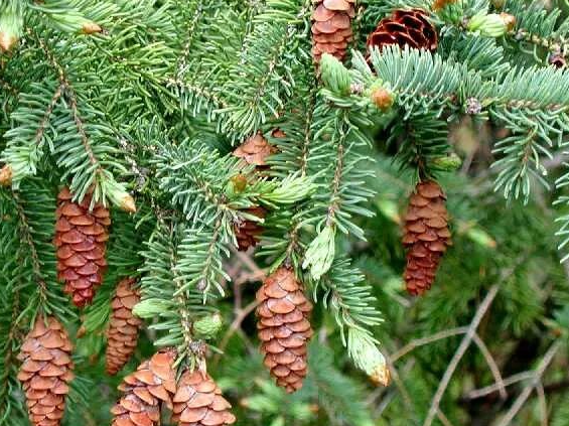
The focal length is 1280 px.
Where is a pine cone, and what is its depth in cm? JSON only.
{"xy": [46, 377], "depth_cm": 45.0}
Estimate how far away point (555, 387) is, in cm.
87.9
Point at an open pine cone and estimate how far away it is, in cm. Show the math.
Position in the image: (425, 236)
Opposite edges: (418, 294), (430, 179)
Size in pixels = sqrt((430 - 418)^2 + (294 - 179)^2) = 116 px
Actual size ≈ 4.3 cm
Distance = focal length * actual size / size in pixels = 1280 * 4.3 / 116 = 47.4 cm
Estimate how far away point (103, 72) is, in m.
0.459
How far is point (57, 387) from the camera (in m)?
0.451
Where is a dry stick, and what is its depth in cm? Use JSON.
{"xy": [448, 377], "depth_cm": 75.3}
